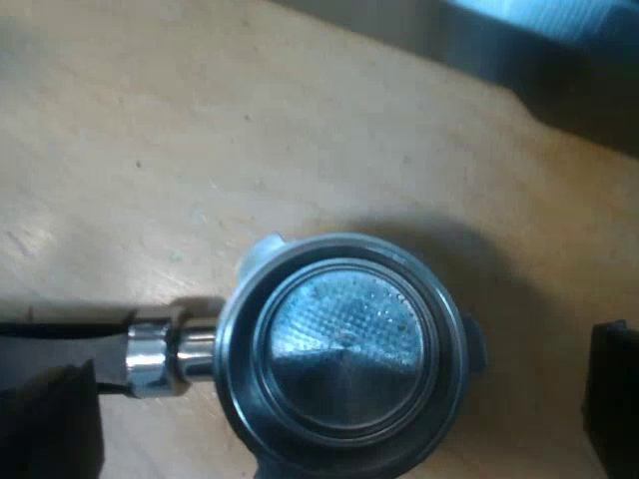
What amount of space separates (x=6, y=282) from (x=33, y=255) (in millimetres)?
13

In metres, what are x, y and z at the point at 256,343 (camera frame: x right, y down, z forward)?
(-0.017, 0.023, 0.147)

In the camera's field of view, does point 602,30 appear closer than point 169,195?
Yes

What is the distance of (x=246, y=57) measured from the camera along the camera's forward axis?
7.14 inches

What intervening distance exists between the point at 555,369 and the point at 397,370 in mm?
49

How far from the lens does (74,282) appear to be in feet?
0.63

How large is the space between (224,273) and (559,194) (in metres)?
0.10

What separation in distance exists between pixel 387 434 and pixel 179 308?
0.239 ft

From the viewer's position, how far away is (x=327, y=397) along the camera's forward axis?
0.487 feet

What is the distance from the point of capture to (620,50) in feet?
0.38

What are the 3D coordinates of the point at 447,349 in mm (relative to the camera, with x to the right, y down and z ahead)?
(27, 22, 138)

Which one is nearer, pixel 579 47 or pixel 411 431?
pixel 579 47

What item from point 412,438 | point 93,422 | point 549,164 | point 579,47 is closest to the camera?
point 93,422

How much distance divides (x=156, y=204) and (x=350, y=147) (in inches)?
2.44

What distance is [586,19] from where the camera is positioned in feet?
0.38

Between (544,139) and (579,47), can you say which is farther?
(544,139)

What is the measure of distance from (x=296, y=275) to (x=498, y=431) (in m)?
0.07

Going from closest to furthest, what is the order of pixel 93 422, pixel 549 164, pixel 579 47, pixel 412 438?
pixel 93 422
pixel 579 47
pixel 412 438
pixel 549 164

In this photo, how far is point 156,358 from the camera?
16.4 centimetres

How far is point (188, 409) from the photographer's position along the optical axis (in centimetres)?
18.4

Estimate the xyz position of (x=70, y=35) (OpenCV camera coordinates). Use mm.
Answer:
(-80, -67, 192)

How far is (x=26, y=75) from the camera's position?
7.66 inches

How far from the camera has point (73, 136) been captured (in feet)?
0.63
